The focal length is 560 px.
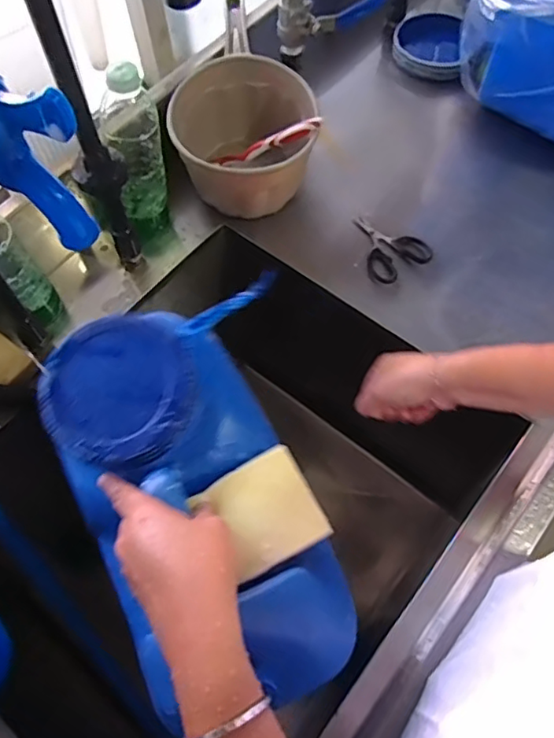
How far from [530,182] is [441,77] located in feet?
0.681

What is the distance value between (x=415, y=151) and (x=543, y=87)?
165mm

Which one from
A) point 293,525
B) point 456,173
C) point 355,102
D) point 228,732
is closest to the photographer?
point 228,732

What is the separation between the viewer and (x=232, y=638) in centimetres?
32.2

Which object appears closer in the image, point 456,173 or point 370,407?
point 370,407

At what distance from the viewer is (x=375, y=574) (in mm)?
896

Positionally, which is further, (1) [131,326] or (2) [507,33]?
(2) [507,33]

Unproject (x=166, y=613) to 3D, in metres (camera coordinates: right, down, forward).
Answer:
(-0.066, 0.145, 0.329)

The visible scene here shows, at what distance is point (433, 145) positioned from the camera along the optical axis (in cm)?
79.3

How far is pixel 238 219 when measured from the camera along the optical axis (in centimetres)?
70.8

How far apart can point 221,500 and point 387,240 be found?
405 mm

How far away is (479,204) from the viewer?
71.0cm

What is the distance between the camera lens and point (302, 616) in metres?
0.398

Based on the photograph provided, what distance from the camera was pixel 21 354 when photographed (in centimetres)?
60.1

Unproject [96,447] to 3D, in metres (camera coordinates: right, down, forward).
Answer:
(-0.136, 0.059, 0.419)

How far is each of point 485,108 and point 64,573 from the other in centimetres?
85.8

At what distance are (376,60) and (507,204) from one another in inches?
14.09

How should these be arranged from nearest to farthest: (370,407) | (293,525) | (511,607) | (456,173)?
(511,607), (293,525), (370,407), (456,173)

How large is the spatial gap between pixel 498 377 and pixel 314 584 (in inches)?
9.20

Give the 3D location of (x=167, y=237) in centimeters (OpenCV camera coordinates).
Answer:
(-14.1, -16.8, 72.1)

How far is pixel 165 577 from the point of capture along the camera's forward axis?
1.120 ft

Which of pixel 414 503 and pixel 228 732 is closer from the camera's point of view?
pixel 228 732

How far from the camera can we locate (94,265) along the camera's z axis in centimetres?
71.4
